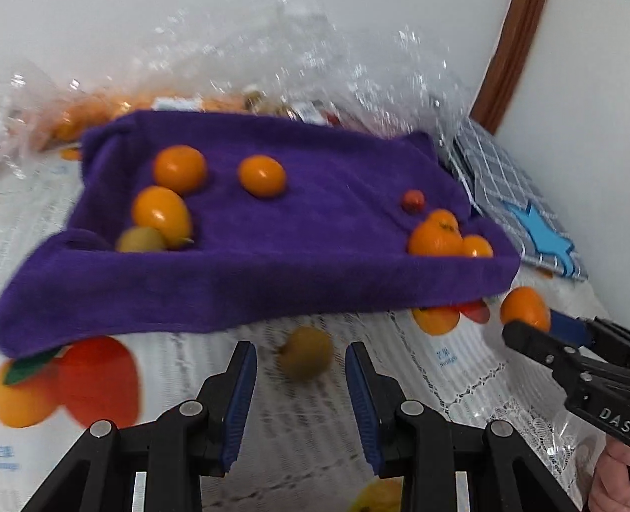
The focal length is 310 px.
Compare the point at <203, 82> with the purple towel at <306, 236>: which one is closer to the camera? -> The purple towel at <306, 236>
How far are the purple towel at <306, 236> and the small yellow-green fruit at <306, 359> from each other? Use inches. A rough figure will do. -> 4 inches
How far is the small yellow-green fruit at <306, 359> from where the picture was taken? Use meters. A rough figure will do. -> 0.13 meters
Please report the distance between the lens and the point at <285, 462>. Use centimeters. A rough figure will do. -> 11 centimeters
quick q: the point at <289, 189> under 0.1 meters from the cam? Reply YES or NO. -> NO
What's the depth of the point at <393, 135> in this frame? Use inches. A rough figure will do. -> 15 inches
